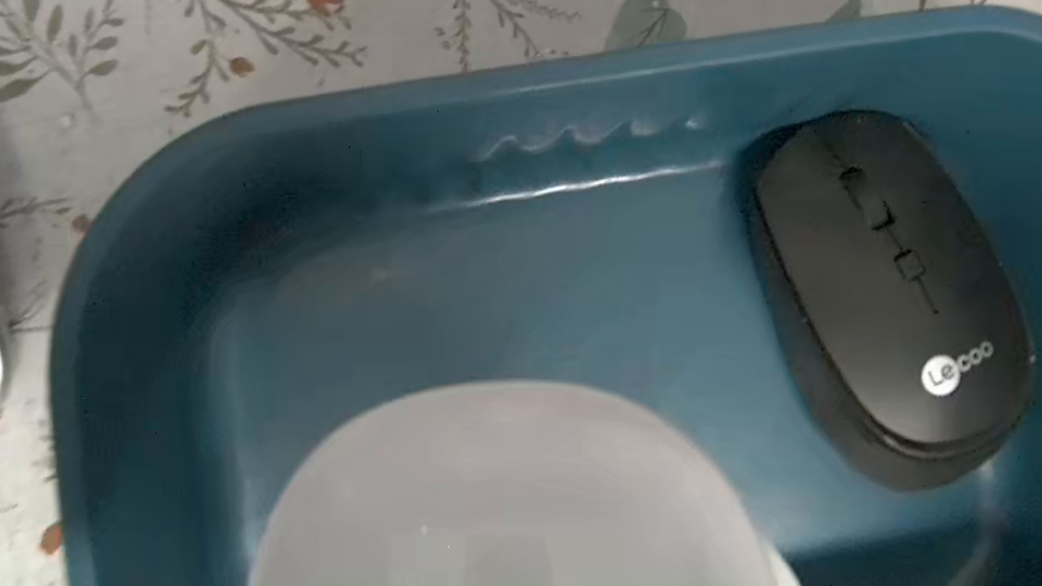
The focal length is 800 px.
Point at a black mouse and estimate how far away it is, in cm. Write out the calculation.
Location: (890, 294)
Opposite edges: (777, 343), (997, 255)
Apparent size = √((997 − 777)² + (343 − 255)²) = 237 px
Physical size ≈ 6.0 cm
Distance = focal length × physical size / apparent size = 800 × 6.0 / 237 = 20.3 cm
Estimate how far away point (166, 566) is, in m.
0.183
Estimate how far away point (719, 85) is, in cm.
18.2
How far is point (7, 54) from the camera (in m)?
0.217
